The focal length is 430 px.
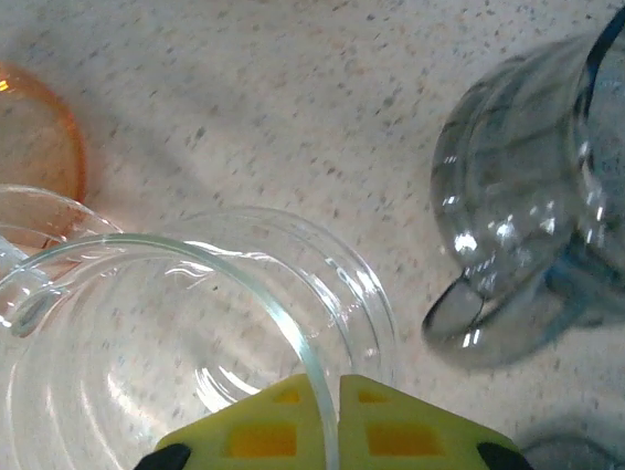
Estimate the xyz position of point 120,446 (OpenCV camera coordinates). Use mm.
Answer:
(-85, 94, 193)

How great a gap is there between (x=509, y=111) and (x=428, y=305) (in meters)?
0.088

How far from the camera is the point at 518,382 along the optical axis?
0.588ft

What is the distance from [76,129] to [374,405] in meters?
0.192

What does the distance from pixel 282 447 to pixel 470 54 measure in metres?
0.178

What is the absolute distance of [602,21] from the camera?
0.182 metres

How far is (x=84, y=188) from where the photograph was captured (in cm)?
20.0

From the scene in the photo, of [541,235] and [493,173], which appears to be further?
[493,173]

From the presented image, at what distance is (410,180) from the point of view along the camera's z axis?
0.613ft

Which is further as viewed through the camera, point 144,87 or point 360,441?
point 144,87

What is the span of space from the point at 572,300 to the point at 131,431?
0.609 ft

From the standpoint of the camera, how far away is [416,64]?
189 millimetres

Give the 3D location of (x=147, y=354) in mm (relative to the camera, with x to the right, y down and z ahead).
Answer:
(-74, 53, 195)

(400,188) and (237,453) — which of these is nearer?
(237,453)

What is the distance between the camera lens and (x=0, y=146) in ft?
0.676

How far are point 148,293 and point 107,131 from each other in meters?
0.077

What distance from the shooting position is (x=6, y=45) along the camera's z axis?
0.682 feet

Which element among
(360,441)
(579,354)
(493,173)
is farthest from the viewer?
(579,354)

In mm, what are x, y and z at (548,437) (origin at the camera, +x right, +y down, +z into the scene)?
(99, 85, 176)

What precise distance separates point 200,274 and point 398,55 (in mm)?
131

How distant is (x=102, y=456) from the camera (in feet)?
0.631

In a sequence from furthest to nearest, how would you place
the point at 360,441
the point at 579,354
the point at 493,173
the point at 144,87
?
the point at 144,87 → the point at 579,354 → the point at 493,173 → the point at 360,441

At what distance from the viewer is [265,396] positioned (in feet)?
0.260
